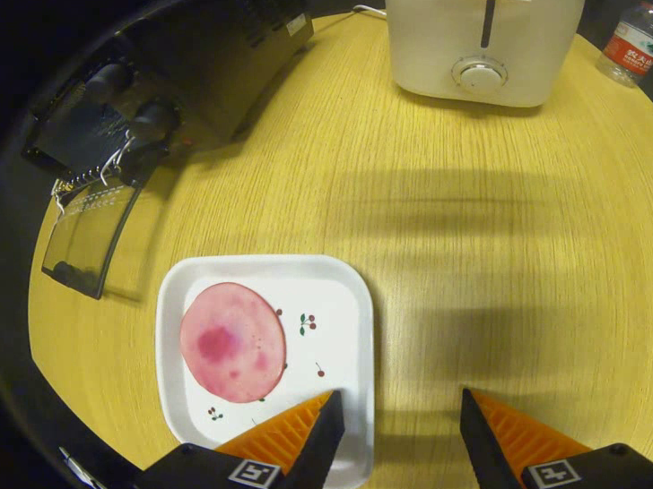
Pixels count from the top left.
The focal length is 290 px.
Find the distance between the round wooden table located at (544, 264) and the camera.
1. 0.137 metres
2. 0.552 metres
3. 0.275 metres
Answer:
1
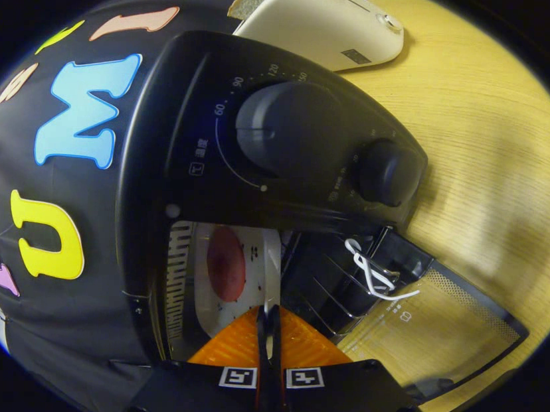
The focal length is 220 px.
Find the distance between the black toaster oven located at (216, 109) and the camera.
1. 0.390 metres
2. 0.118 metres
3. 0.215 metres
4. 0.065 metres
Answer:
4
